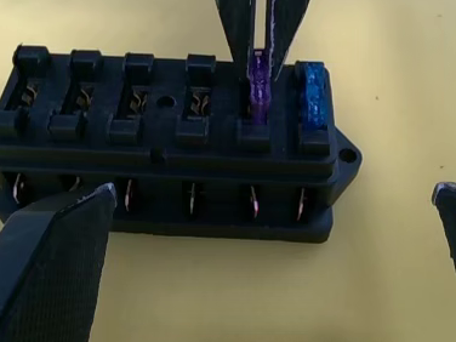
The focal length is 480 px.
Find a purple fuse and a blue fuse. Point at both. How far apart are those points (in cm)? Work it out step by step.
Purple fuse: at (258, 74), depth ≈ 12.2 cm
Blue fuse: at (315, 77), depth ≈ 12.7 cm
Difference across the image ≈ 1.5 cm
Depth difference = 12.7 − 12.2 = 0.5 cm
Straight-line distance = √(difference across the image² + depth difference²) = √(1.5² + 0.5²) = 1.6 cm
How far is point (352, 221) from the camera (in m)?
0.137
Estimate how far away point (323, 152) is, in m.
0.119
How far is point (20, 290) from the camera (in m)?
0.061
